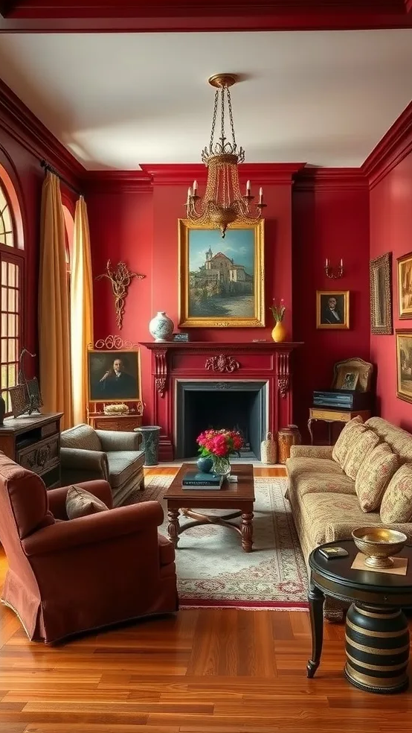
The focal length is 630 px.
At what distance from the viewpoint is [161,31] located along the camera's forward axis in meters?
4.23

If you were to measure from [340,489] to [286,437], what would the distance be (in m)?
3.24

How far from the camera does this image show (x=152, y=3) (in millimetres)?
4032

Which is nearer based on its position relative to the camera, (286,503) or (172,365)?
(286,503)

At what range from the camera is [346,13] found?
4090 mm

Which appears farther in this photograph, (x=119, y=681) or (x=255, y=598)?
(x=255, y=598)

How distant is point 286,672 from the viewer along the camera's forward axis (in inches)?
122

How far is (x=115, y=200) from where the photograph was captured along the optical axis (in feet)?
28.5

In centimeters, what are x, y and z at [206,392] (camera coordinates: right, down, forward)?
(1, 35, 866)

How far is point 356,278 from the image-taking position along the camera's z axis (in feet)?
28.0

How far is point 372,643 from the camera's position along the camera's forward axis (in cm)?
289

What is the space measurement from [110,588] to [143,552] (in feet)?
0.87

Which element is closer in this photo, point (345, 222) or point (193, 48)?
point (193, 48)

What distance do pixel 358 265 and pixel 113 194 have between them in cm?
350

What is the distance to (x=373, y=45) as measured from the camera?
4731 mm

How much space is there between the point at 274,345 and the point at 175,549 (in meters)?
3.80

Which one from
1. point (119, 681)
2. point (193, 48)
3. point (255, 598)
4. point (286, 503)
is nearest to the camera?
point (119, 681)

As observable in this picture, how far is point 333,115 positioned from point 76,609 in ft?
17.2

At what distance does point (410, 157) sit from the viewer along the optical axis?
659 cm

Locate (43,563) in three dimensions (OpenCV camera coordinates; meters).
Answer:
(-0.87, 1.05, 3.35)

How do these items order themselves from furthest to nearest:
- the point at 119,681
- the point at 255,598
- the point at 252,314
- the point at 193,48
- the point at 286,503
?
the point at 252,314
the point at 286,503
the point at 193,48
the point at 255,598
the point at 119,681

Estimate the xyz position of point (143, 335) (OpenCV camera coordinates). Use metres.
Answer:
(-0.87, -0.43, 8.71)

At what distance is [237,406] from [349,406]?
166cm
